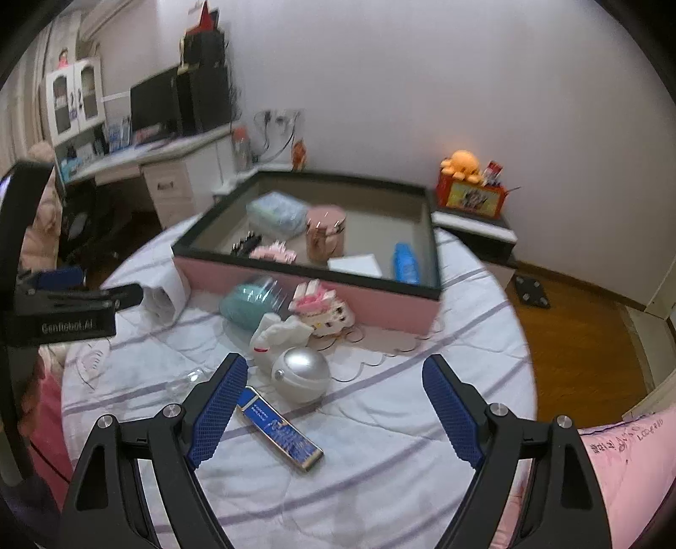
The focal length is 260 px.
**Question:** For the blue bottle at pixel (406, 262) and the teal dome at pixel (249, 302), whose distance to the camera is larger?
**Answer:** blue bottle

**Question:** Could you check if the silver ball at pixel (302, 373) is closer to the camera than 8 centimetres? (yes/no)
**Answer:** no

**Question:** Guess how far the flat blue-and-gold box at pixel (278, 428) is from the lens. (Unit: cm)
**Answer:** 16.2

**Question:** which one closer to camera, the white striped bed cover at pixel (380, 485) or the pink brick toy at pixel (323, 305)?
**Answer:** white striped bed cover

**Question:** Tell me the distance between the camera and the white toy at pixel (278, 333). (Unit: cm)
**Answer:** 18.6

**Question:** How much distance separates the camera from the big pink box at pixel (380, 305) (cm)?
**Answer:** 22.4

**Question:** how far away is the spot at (370, 100) from the camera in this shot
(Unit: cm)
**Answer:** 101.8

